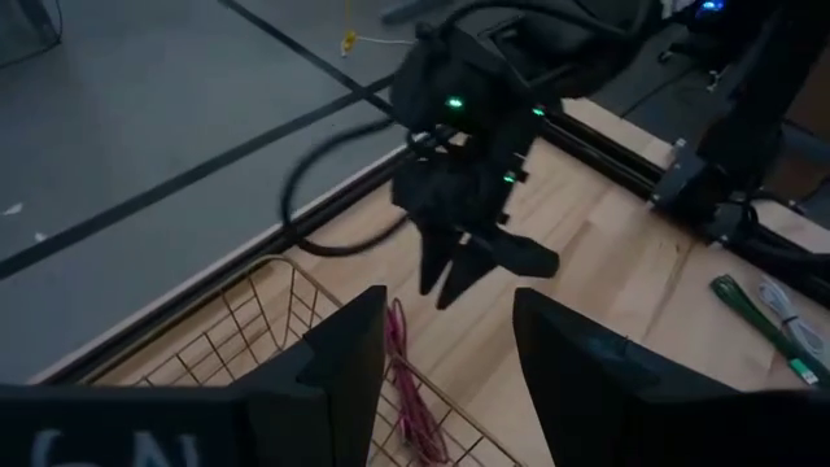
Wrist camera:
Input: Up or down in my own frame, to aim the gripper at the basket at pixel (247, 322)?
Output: It's down in the gripper's frame.
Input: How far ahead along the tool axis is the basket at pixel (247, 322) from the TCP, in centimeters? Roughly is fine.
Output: 29 cm from the fingertips.
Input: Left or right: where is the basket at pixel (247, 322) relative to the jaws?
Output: My answer: left.
